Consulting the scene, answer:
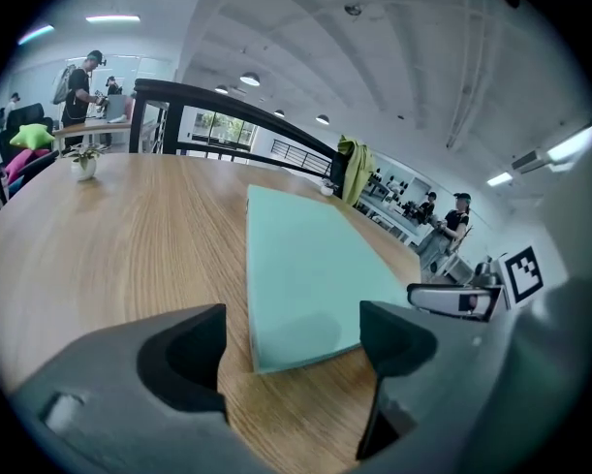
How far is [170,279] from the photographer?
4.48 inches

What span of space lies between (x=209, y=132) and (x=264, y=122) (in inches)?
268.01

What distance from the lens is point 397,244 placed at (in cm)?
53.1

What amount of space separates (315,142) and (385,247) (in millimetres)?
825

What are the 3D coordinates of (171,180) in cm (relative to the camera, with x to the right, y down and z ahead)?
(-27.5, -12.3, 25.3)

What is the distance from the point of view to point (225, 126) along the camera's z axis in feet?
17.336

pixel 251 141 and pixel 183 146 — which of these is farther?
pixel 251 141

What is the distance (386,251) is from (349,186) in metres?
0.832

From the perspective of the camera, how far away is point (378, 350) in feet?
0.243

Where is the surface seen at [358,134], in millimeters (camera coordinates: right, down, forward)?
(2442, -4015, 4743)

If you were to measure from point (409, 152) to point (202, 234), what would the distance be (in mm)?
6125

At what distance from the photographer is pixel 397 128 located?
373.8 centimetres

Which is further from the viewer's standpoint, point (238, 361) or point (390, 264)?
point (390, 264)

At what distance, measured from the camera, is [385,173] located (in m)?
5.521

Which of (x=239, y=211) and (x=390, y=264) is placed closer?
(x=239, y=211)

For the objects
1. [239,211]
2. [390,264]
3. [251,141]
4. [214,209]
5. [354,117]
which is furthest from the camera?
[251,141]

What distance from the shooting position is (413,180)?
477.0 centimetres

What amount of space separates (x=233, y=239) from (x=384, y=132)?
6.328 metres

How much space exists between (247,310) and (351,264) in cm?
13.9

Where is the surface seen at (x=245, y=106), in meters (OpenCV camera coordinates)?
(-0.223, -0.579, 0.492)

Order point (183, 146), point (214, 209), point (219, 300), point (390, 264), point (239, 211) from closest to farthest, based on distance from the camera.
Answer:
point (219, 300) < point (214, 209) < point (239, 211) < point (390, 264) < point (183, 146)

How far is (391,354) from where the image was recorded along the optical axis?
0.063m

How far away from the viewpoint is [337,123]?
5.050 meters
